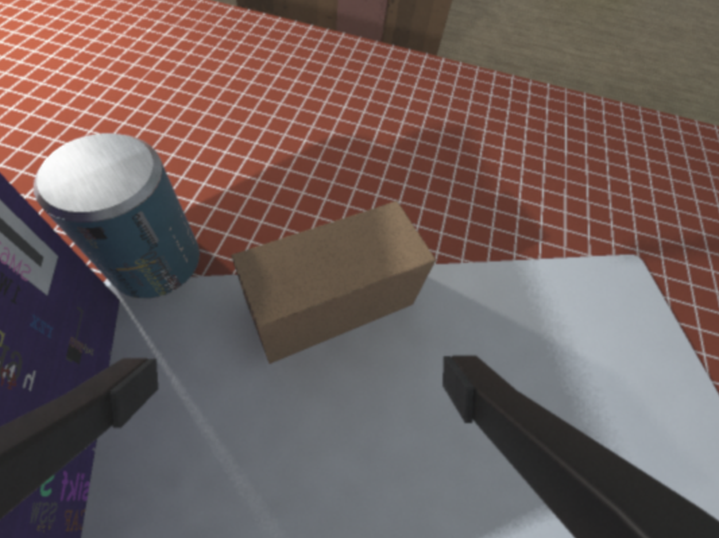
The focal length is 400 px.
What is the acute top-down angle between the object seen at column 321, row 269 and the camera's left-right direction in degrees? 26 deg.
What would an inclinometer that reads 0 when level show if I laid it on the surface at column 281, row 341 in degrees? 90 deg.
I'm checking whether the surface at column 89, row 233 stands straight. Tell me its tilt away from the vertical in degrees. 0 deg.
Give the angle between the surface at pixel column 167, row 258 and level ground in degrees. 90 deg.
